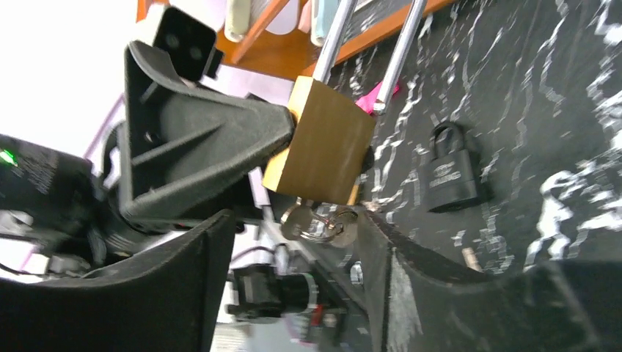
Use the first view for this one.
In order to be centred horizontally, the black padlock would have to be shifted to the left.
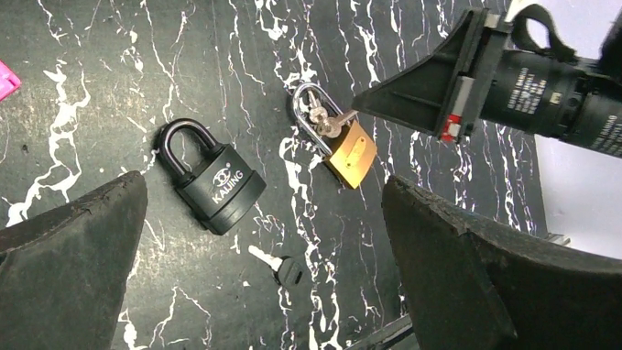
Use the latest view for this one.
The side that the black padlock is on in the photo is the left.
